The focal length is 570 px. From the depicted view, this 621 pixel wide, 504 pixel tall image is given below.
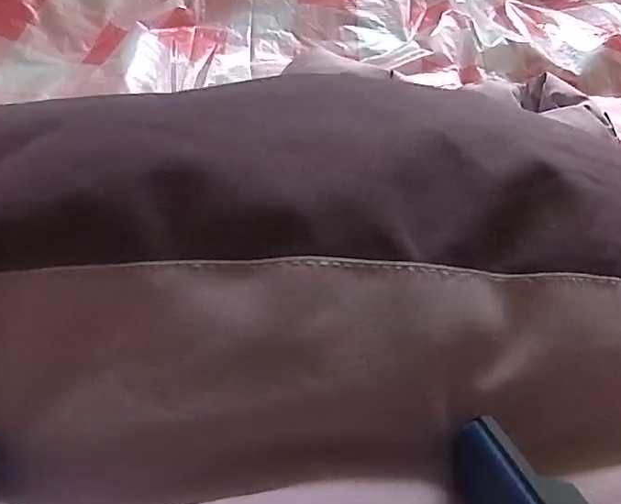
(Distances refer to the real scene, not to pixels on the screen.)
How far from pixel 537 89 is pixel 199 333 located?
1.013 ft

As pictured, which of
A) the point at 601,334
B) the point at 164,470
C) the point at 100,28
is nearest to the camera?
the point at 164,470

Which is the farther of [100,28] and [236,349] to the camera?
[100,28]

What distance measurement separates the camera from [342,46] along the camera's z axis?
0.460 meters

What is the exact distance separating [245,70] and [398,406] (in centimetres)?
33.3

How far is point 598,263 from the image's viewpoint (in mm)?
137

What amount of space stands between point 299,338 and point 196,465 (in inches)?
1.34

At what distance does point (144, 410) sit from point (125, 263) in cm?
3.4

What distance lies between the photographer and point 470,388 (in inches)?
4.77

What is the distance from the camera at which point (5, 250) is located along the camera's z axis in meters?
0.117

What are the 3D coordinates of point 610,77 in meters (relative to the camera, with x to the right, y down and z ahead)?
(0.310, -0.176, 0.497)

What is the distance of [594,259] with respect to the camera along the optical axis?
0.137 meters

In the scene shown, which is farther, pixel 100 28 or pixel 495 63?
pixel 495 63

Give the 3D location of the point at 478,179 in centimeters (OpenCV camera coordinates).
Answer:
(4.4, -1.9, 14.1)

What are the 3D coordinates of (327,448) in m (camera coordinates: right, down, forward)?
(0.004, 0.041, 0.115)

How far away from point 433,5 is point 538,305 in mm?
477

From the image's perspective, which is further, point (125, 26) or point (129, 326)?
point (125, 26)

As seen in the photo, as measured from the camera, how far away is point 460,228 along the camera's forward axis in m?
0.135

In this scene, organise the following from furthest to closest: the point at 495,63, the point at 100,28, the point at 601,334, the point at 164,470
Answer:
the point at 495,63 > the point at 100,28 > the point at 601,334 > the point at 164,470

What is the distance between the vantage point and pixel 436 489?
11.3 cm

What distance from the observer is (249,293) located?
119 mm

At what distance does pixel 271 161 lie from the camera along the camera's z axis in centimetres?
13.3

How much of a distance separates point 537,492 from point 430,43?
1.504ft
